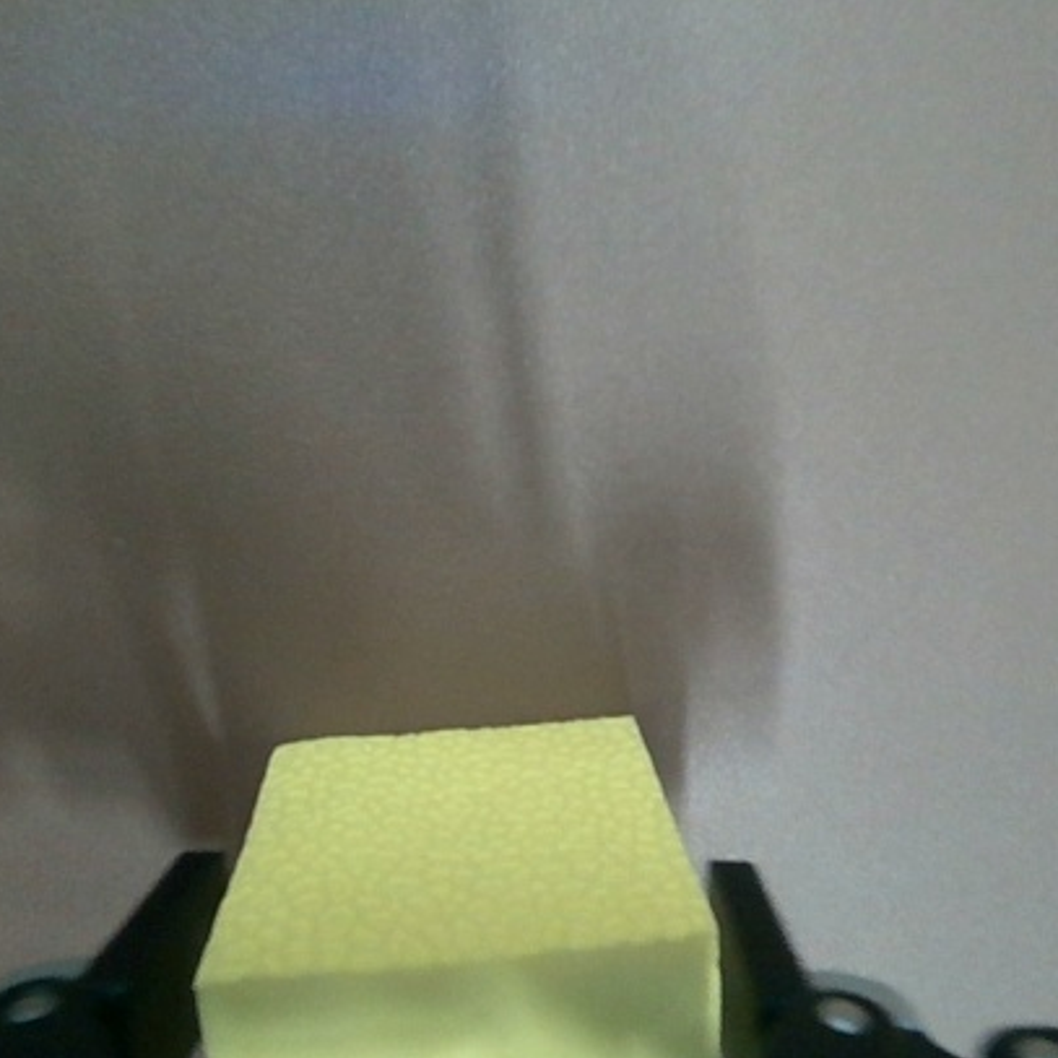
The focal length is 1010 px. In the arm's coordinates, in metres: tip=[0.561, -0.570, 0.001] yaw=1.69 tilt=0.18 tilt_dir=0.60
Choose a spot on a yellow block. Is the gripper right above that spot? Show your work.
Yellow block: pixel (461, 960)
Spot straight below the gripper: (466, 896)
Gap right in the image ≈ -0.001 m
Gap up in the image ≈ 0.028 m (measured parallel to the ground, though from here the point appears below the landing spot)
Image right, in the arm's axes = (cos(yaw), sin(yaw)) = (cos(1.69), sin(1.69)) = (-0.119, 0.993)
Image up, in the arm's axes = (-sin(yaw), cos(yaw)) = (-0.993, -0.119)
Move = gap right × image right + gap up × image up = -0.001 × (-0.119, 0.993) + 0.028 × (-0.993, -0.119) = (-0.028, -0.004) m
Goal = tip + move = (0.561, -0.570) + (-0.028, -0.004) = (0.533, -0.574) m
Distance to move = √((-0.028)² + (-0.004)²) = 0.028 m
Lined up (within 0.02 m)? 0.028 ≥ 0.02, so no
